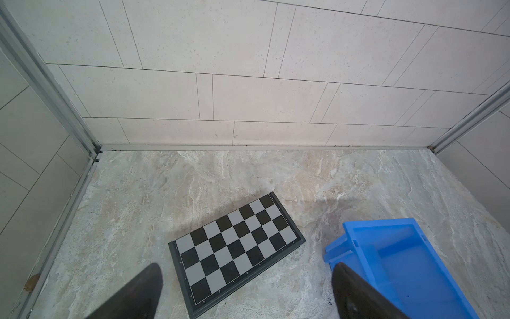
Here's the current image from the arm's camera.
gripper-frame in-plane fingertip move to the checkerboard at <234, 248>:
2.3 centimetres to the left, 19.7 centimetres down
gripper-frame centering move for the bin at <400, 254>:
31.1 centimetres to the right, 22.2 centimetres down
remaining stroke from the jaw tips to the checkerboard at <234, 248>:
17.9 centimetres
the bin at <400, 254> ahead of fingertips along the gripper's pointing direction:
18.3 centimetres
